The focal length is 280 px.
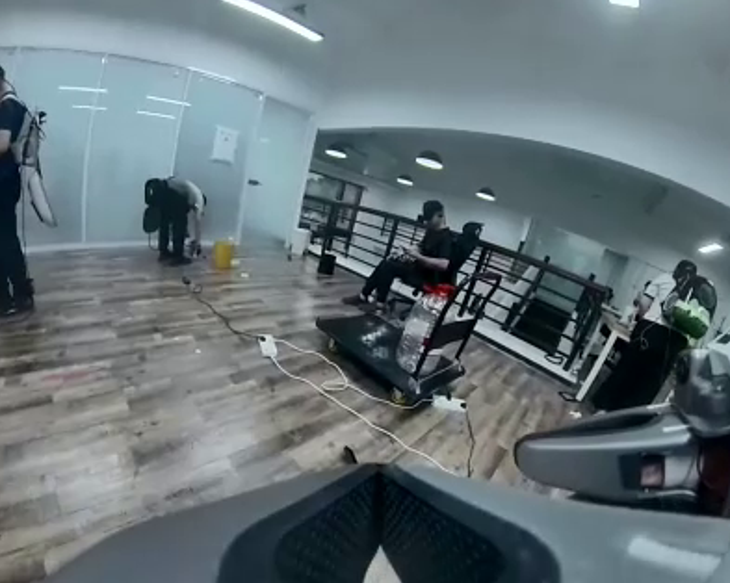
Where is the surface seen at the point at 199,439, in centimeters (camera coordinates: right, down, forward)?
(-68.8, 58.8, 96.9)

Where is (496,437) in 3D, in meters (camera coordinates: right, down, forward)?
(0.759, 0.827, 1.386)

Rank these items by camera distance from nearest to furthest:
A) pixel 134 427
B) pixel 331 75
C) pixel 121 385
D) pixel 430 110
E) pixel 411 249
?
pixel 134 427
pixel 121 385
pixel 411 249
pixel 430 110
pixel 331 75

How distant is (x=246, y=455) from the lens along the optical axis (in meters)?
0.964

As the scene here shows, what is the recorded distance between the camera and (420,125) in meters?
3.340

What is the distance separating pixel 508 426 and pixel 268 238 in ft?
14.491

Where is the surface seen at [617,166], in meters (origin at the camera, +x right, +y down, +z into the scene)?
(2.348, -1.266, 2.034)

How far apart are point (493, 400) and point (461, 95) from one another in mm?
3302

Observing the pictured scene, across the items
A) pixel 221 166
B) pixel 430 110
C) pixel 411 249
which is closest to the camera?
pixel 411 249

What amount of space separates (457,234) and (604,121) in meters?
1.864

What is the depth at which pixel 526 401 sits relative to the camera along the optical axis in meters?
1.837

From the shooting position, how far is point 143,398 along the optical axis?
1074mm

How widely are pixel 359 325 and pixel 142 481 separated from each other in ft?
5.085

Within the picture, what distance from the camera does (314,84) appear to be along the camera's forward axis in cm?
417.3

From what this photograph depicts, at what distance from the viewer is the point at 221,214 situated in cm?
398.5

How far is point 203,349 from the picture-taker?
1557mm

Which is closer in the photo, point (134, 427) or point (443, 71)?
point (134, 427)

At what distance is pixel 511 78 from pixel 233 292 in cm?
361.9

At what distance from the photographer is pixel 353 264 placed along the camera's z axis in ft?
14.614

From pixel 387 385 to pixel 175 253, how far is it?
2.921 metres

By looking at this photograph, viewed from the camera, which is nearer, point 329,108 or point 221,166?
point 221,166

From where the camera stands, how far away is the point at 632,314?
209.4 cm
